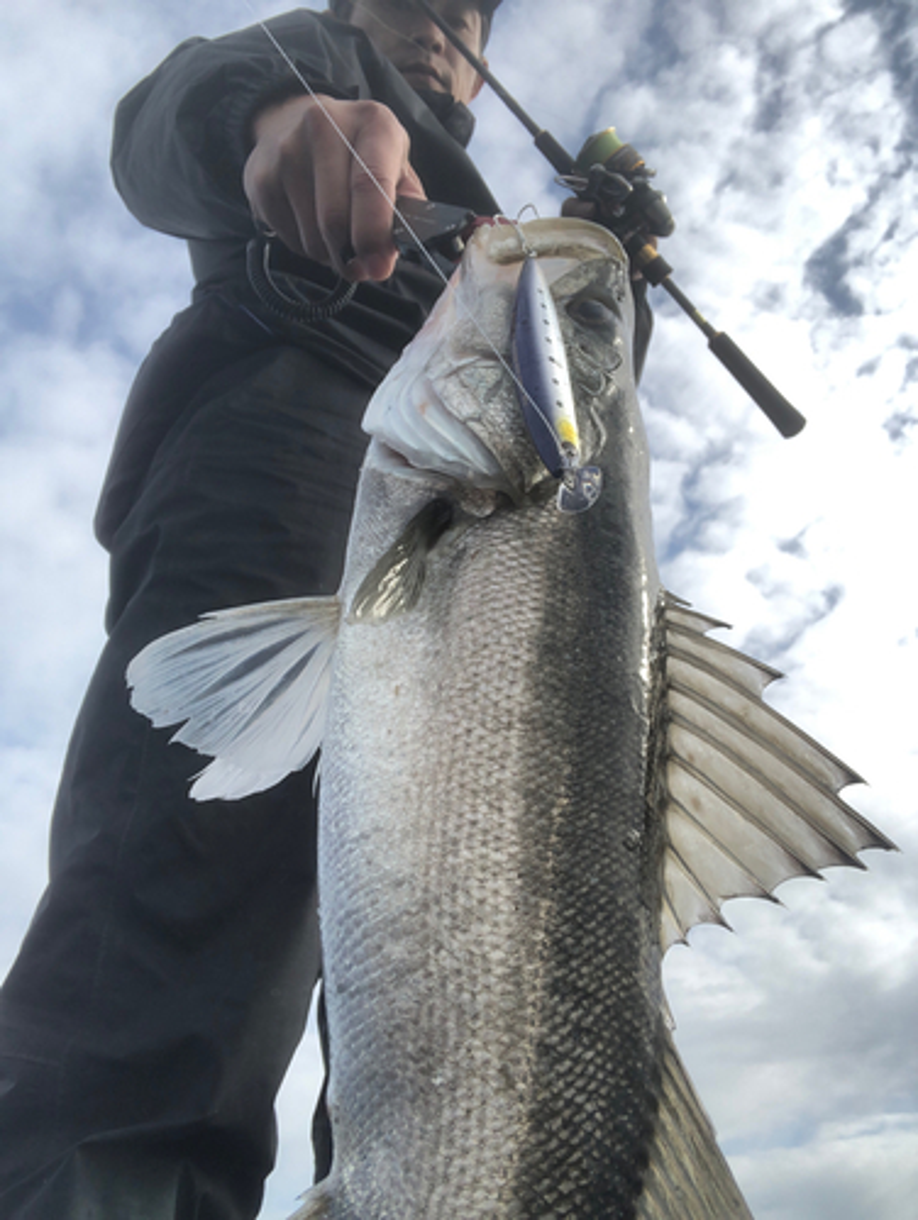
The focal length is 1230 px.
Depth to the surface at column 372, row 613, please.
(a) 92.5 cm
(b) 51.7 cm
Answer: b
I'd like the distance from the camera to the blue and silver lure at pixel column 550, row 391.
(a) 52.3 cm
(b) 163.0 cm
(c) 92.4 cm
(d) 29.7 cm
Answer: a
Could you check which is nearer to the camera, the surface at column 211, row 403 or the surface at column 450, row 323?
(a) the surface at column 450, row 323
(b) the surface at column 211, row 403
Answer: a
